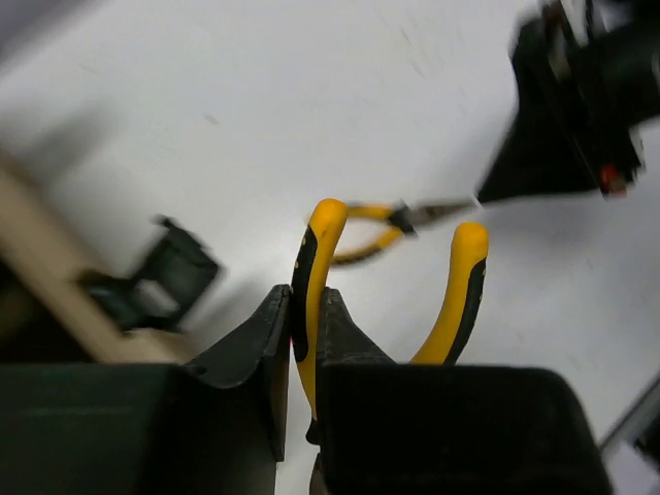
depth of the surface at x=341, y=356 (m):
0.084
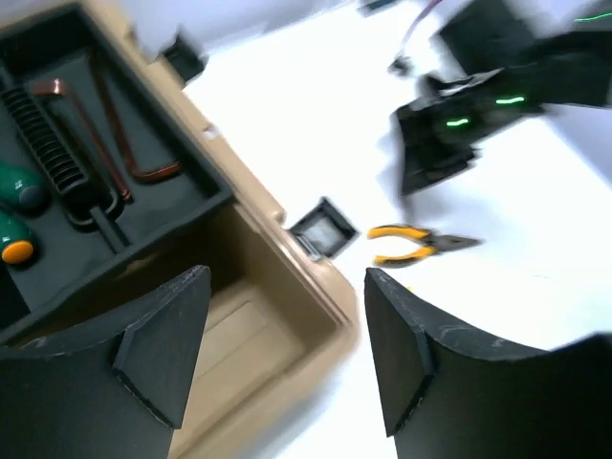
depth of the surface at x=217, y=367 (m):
0.419
